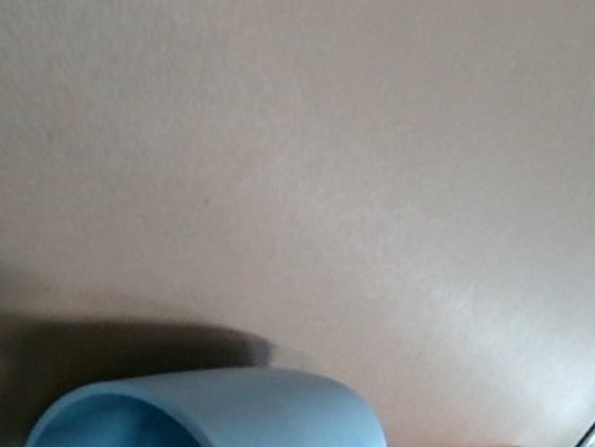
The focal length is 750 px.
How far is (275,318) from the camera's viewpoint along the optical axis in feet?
0.85

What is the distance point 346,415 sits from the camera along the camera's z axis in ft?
0.73

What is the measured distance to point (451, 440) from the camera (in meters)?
0.55

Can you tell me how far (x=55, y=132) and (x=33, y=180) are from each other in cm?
1.1

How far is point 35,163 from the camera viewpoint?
15.5 centimetres

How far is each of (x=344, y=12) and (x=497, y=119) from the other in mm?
126

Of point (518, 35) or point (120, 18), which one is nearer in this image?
point (120, 18)

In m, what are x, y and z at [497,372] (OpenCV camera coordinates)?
(0.145, 0.108, 0.542)

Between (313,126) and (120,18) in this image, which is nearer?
(120,18)

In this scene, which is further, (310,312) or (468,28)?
(310,312)

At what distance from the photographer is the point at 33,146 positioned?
15.3cm

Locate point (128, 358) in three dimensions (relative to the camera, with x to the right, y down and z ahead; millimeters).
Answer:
(-48, 39, 210)

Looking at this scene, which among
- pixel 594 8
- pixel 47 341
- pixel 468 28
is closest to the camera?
pixel 47 341

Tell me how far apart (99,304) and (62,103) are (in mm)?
59

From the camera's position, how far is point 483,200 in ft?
1.13

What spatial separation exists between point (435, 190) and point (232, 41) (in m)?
0.14

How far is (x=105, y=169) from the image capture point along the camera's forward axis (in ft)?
0.56

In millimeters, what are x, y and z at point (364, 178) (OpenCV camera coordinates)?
(22, -15, 257)

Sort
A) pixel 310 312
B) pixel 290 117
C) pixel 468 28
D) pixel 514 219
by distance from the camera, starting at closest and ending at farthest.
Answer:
pixel 290 117 → pixel 468 28 → pixel 310 312 → pixel 514 219

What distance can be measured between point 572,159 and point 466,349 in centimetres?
12.5

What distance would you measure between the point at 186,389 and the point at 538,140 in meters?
0.24

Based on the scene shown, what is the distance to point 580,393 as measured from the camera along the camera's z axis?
3.008 feet

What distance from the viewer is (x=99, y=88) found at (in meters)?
0.16
